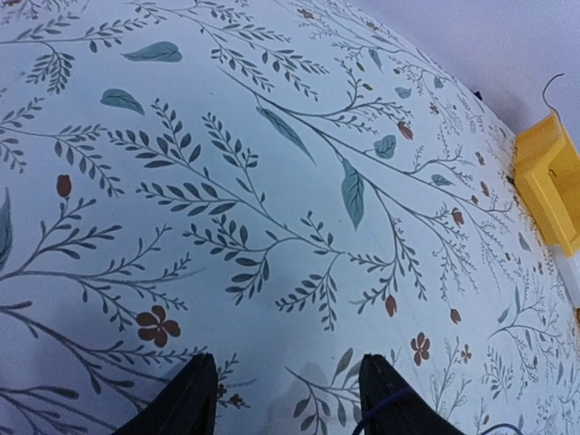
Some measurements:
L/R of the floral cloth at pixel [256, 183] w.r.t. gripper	left
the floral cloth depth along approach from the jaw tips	66 millimetres
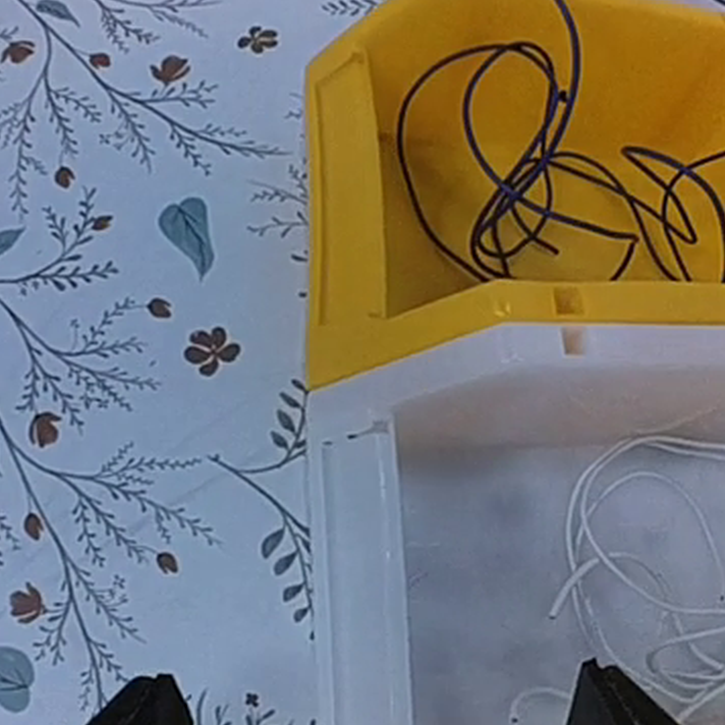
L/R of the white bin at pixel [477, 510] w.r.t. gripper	right
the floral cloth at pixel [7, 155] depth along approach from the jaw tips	189 millimetres
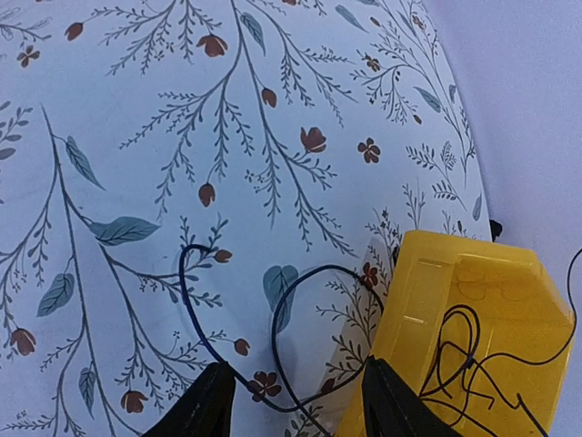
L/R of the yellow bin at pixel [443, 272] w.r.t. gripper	right
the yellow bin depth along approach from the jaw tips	46 millimetres
